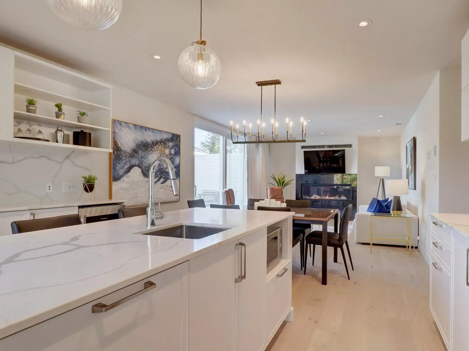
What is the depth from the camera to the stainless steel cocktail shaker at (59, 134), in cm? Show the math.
Opposite edges: (59, 126), (59, 143)
True span parallel to the image plane: about 17.2 cm
Span in pixels = 143 - 126 = 17 px
Focal length: about 280 px
Depth = focal length * true span / span in pixels = 280 * 17.2 / 17 = 283.3 cm
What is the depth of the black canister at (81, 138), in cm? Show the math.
Opposite edges: (72, 138), (91, 138)
True span parallel to the image plane: about 20.7 cm
Span in pixels = 91 - 72 = 19 px
Depth = focal length * true span / span in pixels = 280 * 20.7 / 19 = 305.1 cm
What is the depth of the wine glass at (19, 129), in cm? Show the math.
Opposite edges: (18, 120), (18, 137)
True span parallel to the image plane: about 16.4 cm
Span in pixels = 137 - 120 = 17 px
Depth = focal length * true span / span in pixels = 280 * 16.4 / 17 = 270.1 cm
